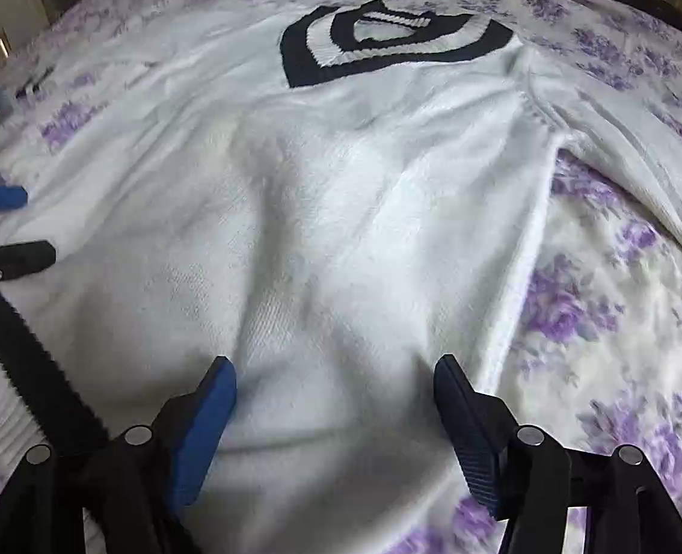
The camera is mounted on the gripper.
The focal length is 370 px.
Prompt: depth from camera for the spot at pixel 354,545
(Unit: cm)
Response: 8.2 centimeters

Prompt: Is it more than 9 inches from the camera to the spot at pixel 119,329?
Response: no

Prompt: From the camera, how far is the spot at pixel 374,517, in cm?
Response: 8.7 centimeters

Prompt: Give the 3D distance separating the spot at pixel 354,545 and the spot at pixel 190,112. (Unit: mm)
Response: 218 millimeters

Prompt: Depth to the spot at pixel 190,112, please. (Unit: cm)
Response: 18.7 centimeters

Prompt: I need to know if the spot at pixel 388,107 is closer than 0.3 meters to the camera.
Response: yes

